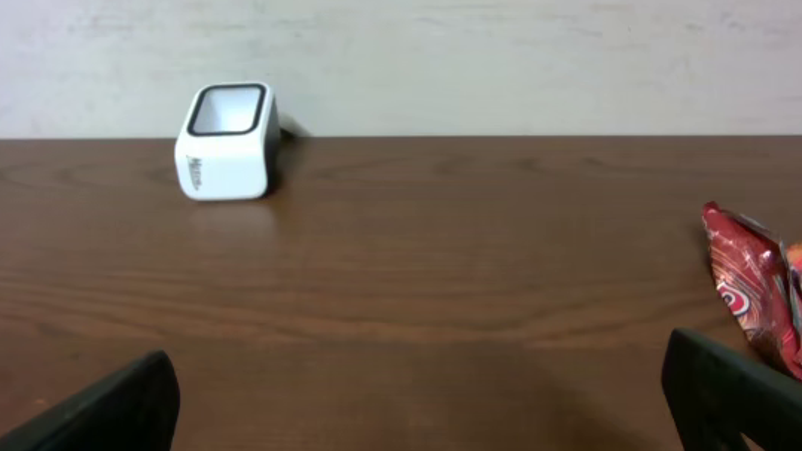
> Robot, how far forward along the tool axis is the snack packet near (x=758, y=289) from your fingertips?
20.8 cm
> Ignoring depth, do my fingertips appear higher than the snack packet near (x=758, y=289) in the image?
no
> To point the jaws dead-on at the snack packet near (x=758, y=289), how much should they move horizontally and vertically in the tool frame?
24.1 cm to the right / 11.8 cm down
